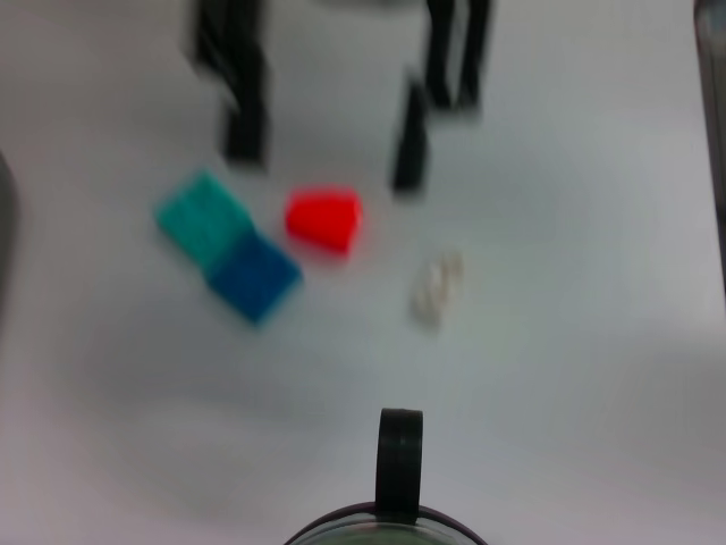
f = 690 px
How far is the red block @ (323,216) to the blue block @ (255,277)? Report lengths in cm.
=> About 4 centimeters
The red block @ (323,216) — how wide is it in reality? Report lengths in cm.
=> About 4 centimeters
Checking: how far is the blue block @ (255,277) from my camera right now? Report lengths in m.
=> About 0.31 meters
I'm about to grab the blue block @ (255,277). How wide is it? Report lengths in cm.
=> About 3 centimeters
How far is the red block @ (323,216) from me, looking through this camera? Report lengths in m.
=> About 0.32 meters
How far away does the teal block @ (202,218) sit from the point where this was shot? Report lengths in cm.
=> About 32 centimeters
